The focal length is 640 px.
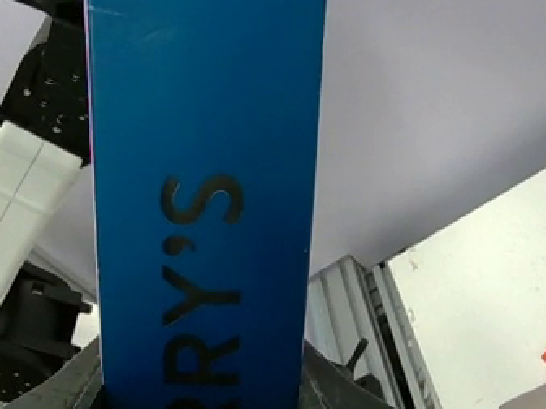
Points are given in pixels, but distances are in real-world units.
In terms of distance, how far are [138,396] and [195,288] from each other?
0.068 feet

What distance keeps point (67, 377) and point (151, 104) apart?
47 mm

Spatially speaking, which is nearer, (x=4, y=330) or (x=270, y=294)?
(x=270, y=294)

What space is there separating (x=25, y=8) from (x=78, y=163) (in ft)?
1.069

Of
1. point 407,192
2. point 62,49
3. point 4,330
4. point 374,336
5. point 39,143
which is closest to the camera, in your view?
point 62,49

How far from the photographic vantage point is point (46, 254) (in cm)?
79.0

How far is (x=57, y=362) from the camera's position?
46.4 cm

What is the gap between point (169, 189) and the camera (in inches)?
3.70

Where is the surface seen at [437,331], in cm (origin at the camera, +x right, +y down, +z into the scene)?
(17.1, 13.5, 68.3)

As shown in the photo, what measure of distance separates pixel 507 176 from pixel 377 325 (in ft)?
0.779

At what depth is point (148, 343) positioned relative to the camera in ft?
0.324

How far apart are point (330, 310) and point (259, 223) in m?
0.720

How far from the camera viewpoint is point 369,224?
0.816 meters

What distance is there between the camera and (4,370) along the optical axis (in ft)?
1.490

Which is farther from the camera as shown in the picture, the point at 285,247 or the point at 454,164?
the point at 454,164

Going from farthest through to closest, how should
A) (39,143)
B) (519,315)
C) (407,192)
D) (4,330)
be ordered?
(407,192), (519,315), (4,330), (39,143)

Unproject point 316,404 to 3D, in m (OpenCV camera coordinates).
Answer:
(0.006, 0.030, 0.094)

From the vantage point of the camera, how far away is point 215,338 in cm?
10.0

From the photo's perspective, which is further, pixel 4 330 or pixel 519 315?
pixel 519 315

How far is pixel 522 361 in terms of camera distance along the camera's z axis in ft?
1.977

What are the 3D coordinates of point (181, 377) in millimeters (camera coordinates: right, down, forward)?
(-15, 28, 101)

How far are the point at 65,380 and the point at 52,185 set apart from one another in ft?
0.926

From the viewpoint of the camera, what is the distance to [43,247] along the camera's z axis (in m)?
0.782
